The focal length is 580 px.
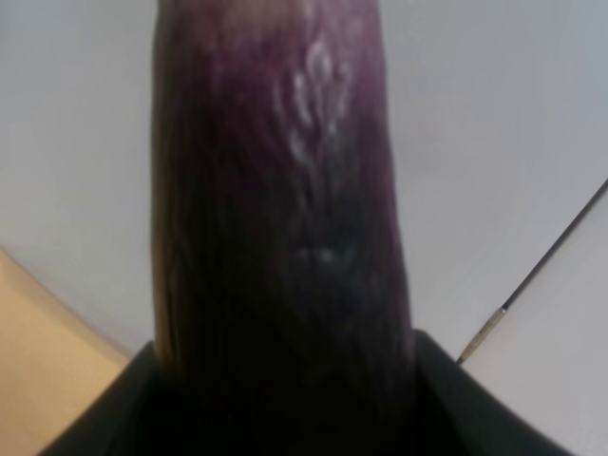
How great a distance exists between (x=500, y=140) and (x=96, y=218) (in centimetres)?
27.3

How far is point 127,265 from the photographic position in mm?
419

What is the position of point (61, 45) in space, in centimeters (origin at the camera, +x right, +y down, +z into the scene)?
(-15.3, -12.0, 36.2)

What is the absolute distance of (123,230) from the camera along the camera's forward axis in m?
0.41

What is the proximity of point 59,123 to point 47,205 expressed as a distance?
6.7cm

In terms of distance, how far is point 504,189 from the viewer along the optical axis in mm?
308

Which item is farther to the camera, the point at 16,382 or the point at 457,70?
the point at 16,382

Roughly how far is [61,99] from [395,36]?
220 millimetres

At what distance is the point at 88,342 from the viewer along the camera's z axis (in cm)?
45.6

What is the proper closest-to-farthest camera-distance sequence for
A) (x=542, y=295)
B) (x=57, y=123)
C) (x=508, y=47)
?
(x=508, y=47), (x=542, y=295), (x=57, y=123)

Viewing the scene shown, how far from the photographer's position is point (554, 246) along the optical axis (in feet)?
1.03

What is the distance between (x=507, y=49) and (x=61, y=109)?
0.904 ft

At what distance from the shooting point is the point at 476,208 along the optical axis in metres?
0.32

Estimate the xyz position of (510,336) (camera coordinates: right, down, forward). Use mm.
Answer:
(119, 57, 347)

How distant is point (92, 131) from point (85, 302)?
140 mm

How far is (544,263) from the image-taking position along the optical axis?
320 millimetres

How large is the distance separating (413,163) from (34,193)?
0.897 feet

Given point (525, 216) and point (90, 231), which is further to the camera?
point (90, 231)

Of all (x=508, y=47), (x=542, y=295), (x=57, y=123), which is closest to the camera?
(x=508, y=47)

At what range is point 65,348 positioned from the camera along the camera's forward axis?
0.45m

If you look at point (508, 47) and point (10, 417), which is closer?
point (508, 47)

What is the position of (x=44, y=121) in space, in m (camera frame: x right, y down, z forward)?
(-0.176, -0.079, 0.391)

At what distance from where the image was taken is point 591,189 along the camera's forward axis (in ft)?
0.96
